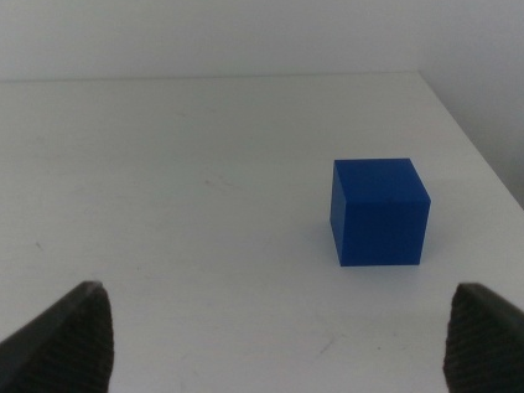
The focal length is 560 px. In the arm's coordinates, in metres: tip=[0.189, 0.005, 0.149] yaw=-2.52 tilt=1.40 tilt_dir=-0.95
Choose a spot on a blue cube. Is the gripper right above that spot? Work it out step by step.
Blue cube: at (379, 211)
Going straight down, the gripper lands: below the image
Error right in the image ≈ 0.070 m
Error up in the image ≈ 0.196 m
Image right, in the arm's axes = (cos(yaw), sin(yaw)) = (cos(-2.52), sin(-2.52)) = (-0.813, -0.582)
Image up, in the arm's axes = (-sin(yaw), cos(yaw)) = (0.582, -0.813)
Move = error right · image right + error up · image up = 0.070 · (-0.813, -0.582) + 0.196 · (0.582, -0.813) = (0.057, -0.200) m
Goal = tip + move = (0.189, 0.005) + (0.057, -0.200) = (0.246, -0.195) m
Distance to move = √(0.057² + (-0.200)²) = 0.208 m
Lined up (within 0.02 m)? 0.208 ≥ 0.02, so no
